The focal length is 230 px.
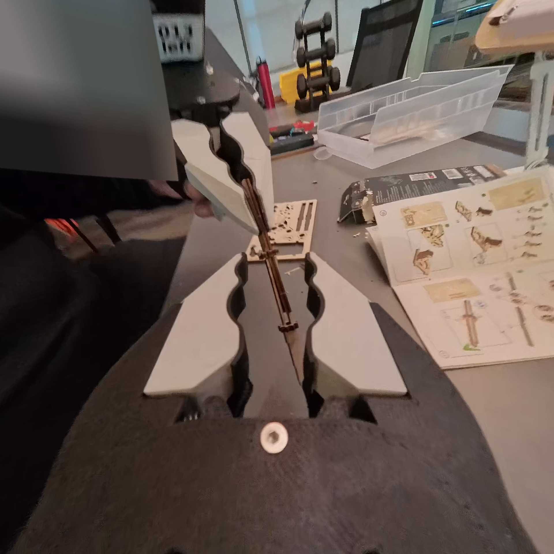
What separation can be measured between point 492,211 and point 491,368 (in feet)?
0.516

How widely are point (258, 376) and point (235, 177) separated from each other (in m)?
0.169

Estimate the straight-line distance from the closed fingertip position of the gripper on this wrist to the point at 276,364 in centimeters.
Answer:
10.3

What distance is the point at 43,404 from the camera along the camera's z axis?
0.554 feet

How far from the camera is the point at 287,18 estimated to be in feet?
12.133

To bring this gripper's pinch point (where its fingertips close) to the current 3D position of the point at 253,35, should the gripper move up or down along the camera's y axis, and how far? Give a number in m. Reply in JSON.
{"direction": "up", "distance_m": 3.912}

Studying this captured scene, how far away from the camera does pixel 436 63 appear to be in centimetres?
379.7

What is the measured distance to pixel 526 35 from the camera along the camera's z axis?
0.219 m

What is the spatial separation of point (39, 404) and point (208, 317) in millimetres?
183

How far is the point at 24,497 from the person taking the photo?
0.153 m

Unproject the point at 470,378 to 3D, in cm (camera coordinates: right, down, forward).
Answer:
(13.7, 7.2, 16.5)

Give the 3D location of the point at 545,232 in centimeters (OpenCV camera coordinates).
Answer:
(25.5, -4.3, 22.1)

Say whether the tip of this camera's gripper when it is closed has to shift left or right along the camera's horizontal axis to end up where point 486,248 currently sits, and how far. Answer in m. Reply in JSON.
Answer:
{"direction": "right", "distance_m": 0.203}

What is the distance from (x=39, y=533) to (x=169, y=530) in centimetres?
2.4

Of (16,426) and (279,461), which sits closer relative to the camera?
(279,461)

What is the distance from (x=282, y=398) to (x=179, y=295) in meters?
0.185

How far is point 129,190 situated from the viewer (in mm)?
273

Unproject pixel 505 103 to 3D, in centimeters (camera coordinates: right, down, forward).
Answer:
(249.0, -189.2, 253.4)

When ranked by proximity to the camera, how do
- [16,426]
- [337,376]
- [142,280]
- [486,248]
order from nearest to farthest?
1. [337,376]
2. [16,426]
3. [486,248]
4. [142,280]

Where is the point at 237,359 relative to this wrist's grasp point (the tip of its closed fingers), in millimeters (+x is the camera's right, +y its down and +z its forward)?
(-13, 40, -82)

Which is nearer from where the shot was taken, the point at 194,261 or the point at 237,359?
the point at 237,359

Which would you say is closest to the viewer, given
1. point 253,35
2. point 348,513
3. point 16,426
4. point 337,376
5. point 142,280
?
point 348,513

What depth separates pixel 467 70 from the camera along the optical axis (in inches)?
18.91

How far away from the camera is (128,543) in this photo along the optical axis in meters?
0.037

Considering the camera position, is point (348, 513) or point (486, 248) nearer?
point (348, 513)

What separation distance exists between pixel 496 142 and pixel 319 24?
0.927 meters

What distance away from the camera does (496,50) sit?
0.828 feet
